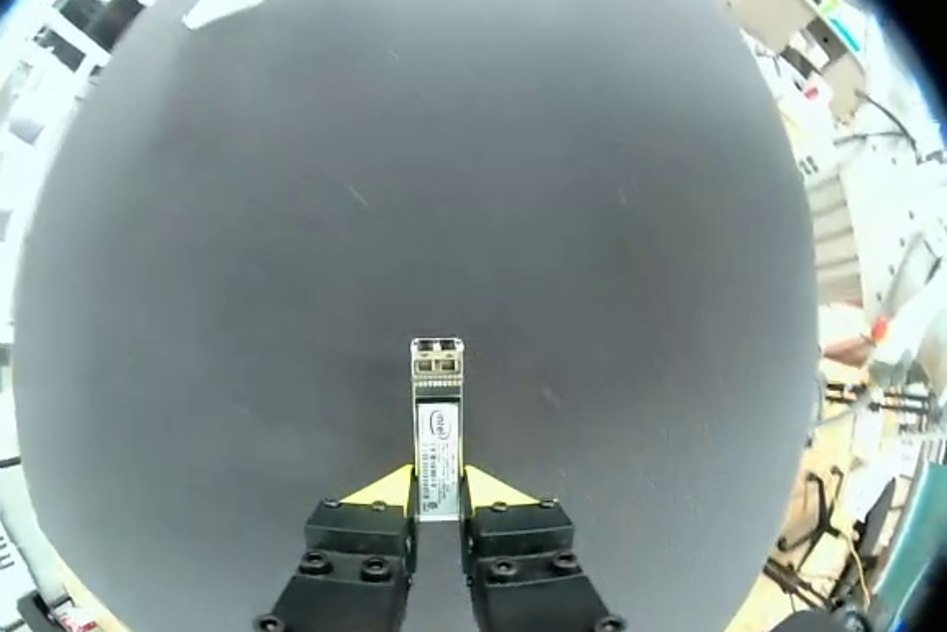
breadth of the white label at (439, 417):
12mm
the slim silver metal optical module at (439, 357) depth value:
93mm
estimated width of the slim silver metal optical module at (439, 357):
13mm
the white label at (439, 417) observed depth:
94mm
